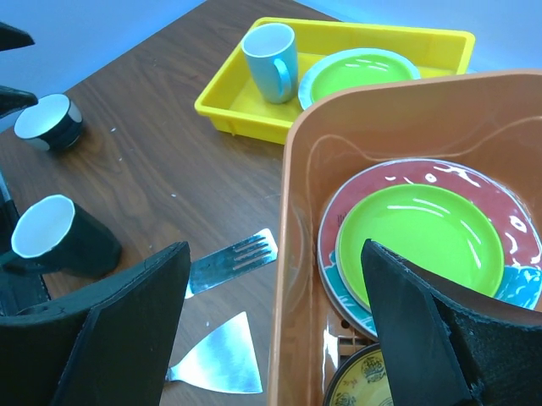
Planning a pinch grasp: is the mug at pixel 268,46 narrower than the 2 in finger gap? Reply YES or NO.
NO

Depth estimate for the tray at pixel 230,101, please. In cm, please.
59.0 cm

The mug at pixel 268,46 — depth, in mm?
522 mm

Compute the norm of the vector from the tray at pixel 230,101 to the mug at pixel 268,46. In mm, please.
116 mm

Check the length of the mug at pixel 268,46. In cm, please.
12.1 cm

